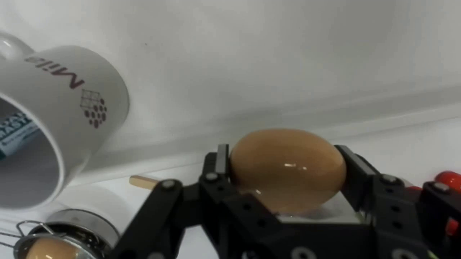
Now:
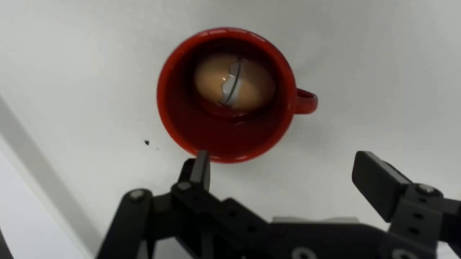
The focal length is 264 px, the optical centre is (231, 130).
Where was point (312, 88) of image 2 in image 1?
out of view
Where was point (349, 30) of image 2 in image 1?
out of view
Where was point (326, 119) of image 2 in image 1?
out of view
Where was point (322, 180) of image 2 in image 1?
out of view
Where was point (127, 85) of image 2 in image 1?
out of view
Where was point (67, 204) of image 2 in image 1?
out of view
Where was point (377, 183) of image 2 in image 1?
on the gripper
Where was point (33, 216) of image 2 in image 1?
out of view
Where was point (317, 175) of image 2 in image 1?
out of view
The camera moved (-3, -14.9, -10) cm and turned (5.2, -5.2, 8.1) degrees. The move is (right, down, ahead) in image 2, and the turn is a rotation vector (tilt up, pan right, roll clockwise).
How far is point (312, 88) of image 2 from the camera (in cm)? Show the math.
Match in image 1: out of view, so can't triangulate
Depth by eye ≈ 25.0 cm
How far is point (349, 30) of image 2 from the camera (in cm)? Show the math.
Match in image 1: out of view, so can't triangulate
Depth by eye ≈ 22.9 cm
